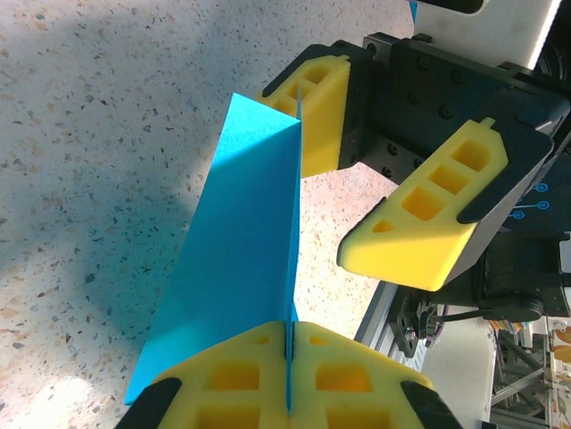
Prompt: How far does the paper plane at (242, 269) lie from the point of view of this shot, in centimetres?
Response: About 11.5 cm.

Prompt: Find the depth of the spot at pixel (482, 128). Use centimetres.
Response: The spot at pixel (482, 128) sits about 11.5 cm away.

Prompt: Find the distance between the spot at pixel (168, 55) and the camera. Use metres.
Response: 0.173 m.

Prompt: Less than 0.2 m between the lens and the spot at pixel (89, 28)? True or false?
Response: True

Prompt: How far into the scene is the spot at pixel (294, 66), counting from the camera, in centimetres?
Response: 15.4 cm.

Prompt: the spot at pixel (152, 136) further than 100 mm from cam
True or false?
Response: True

